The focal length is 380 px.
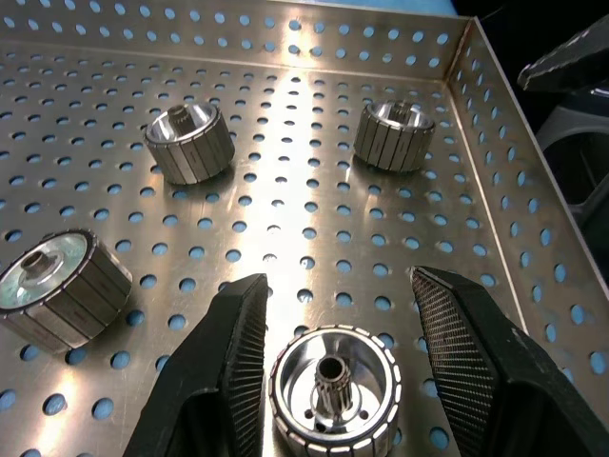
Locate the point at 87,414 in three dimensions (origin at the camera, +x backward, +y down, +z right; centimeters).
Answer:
(-11.5, 5.7, -6.8)

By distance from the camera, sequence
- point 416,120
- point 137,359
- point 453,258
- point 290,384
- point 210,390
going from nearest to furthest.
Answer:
point 210,390
point 290,384
point 137,359
point 453,258
point 416,120

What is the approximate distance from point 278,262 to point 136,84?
0.15 meters

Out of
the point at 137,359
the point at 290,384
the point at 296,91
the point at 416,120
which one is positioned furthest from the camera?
the point at 296,91

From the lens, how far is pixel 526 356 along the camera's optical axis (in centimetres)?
6.5

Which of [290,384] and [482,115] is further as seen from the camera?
[482,115]

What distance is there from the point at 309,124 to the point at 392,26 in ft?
0.27

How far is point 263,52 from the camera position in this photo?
24.0 centimetres

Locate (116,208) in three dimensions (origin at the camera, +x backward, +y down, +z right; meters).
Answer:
(-0.165, -0.010, -0.083)

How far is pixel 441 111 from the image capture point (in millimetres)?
232

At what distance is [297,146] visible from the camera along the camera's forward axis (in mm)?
199

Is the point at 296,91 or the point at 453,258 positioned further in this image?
the point at 296,91

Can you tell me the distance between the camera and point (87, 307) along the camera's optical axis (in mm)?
119

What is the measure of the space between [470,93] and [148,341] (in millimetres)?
213

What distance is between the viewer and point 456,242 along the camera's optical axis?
0.17 m

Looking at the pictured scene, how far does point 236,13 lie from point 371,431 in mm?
230

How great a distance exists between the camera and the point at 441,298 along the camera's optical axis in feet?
0.30

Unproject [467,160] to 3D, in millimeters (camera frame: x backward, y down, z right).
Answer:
(-204, -39, 89)

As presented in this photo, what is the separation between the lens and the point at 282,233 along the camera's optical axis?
163 millimetres

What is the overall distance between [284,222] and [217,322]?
90 millimetres

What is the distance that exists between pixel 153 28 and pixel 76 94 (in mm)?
63

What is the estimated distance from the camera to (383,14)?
0.719 ft

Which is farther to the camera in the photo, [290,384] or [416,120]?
[416,120]
